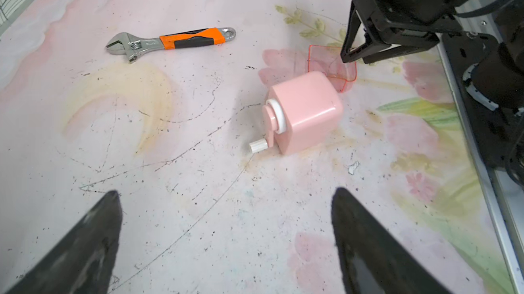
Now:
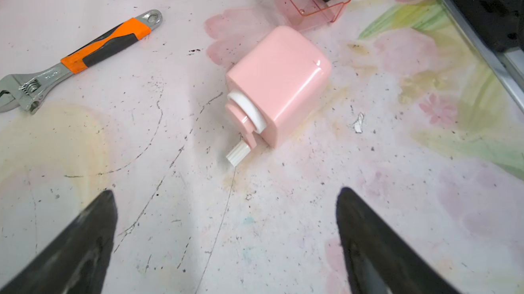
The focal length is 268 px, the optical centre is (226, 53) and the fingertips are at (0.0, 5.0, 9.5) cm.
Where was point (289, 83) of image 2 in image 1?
[310, 107]
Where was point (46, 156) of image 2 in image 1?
[131, 93]
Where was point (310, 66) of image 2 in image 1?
[329, 104]
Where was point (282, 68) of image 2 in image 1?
[309, 97]
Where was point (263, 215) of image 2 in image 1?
[260, 195]
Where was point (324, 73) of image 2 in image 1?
[337, 112]
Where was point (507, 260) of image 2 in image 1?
out of view
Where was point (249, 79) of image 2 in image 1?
[284, 93]
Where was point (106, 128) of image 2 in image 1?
[174, 93]
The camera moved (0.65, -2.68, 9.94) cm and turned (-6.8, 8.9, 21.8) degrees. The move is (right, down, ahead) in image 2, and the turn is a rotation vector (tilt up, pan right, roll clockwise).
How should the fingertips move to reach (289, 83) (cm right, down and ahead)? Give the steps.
Match in image 1: (310, 107)
Lens distortion: small
With the camera's turn undone = (310, 107) rotated by (6.8, -8.9, -21.8) degrees = (274, 48)
Disparity in y = 48 - 83 = -35 px
Pixels from centre = 48 - 53 = -5 px
Depth = (focal length * move down - pixels from centre * move ahead) / disparity = (268 * (-2.68) - (-5) * 9.94) / (-35) = (-718.24 - (-49.7)) / (-35) = -668.54 / (-35) = 19.1 cm
Right of the camera = (x - centre x) * depth / focal length = (289 - 226) * 19.1 / 268 = 4.5 cm
Down from the camera = (y - centre y) * depth / focal length = (83 - 53) * 19.1 / 268 = 2.1 cm
From the fingertips = (right, down, depth) - fingertips = (4.5, 2.1, 19.1) - (0.0, 5.0, 9.5) = (4.5, -2.9, 9.6) cm
Would closing now pinch that exact spot? no
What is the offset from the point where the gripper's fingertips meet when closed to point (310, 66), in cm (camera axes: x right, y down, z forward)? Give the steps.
Match in image 1: (329, 104)
Lens distortion: small, but non-square pixels can throw off triangulation
Depth by eye ≈ 18.7 cm
Right of the camera = (x - centre x) * depth / focal length = (310 - 226) * 18.7 / 268 = 5.9 cm
Down from the camera = (y - centre y) * depth / focal length = (66 - 53) * 18.7 / 268 = 0.9 cm
From the fingertips = (right, down, depth) - fingertips = (5.9, 0.9, 18.7) - (0.0, 5.0, 9.5) = (5.9, -4.1, 9.2) cm
Would closing now pinch that exact spot? no
